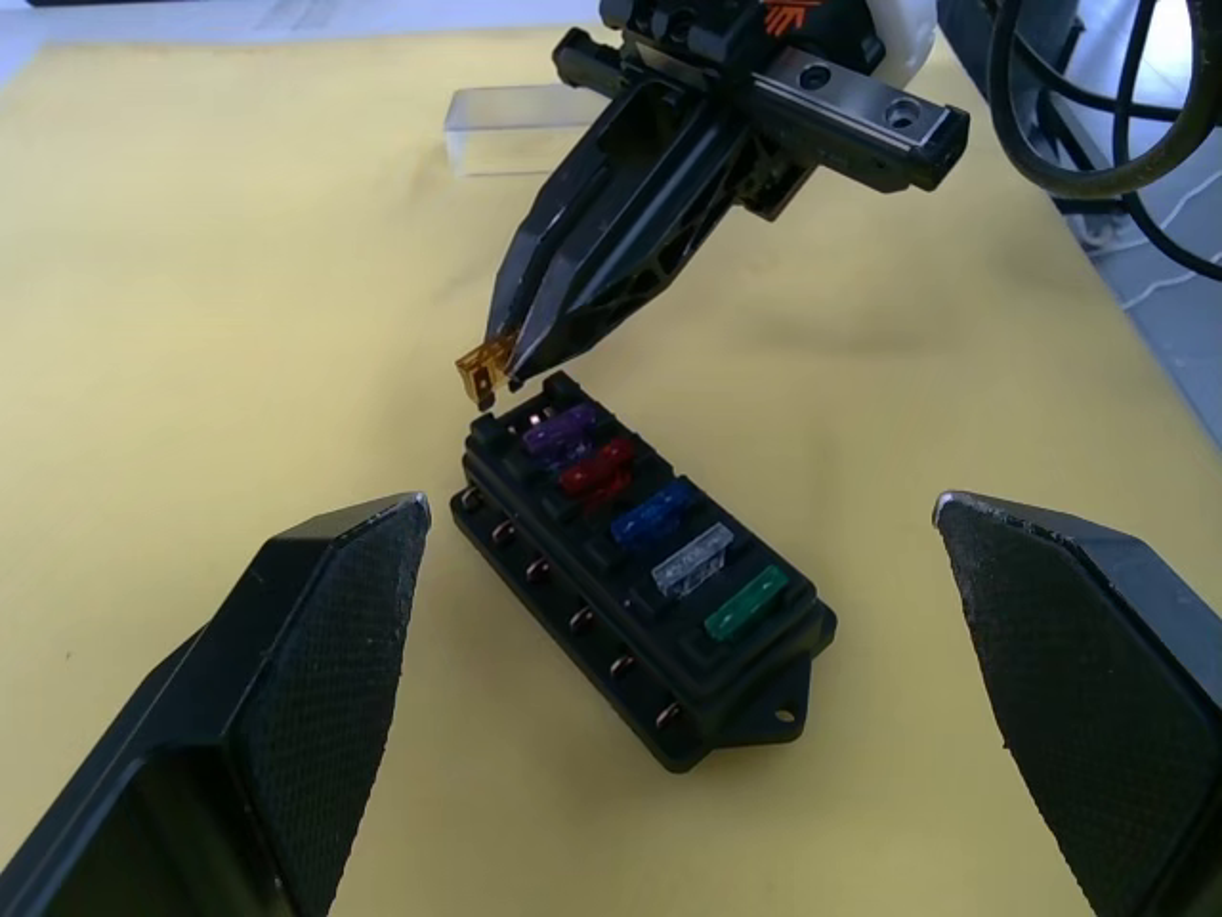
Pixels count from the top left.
how long is the thing, the black fuse box at 697,631 Answer: 10.2 cm.
The black fuse box at 697,631 width? Answer: 4.8 cm.
What's the distance to the purple fuse at 558,440 from the camera position? Answer: 18.5 cm.
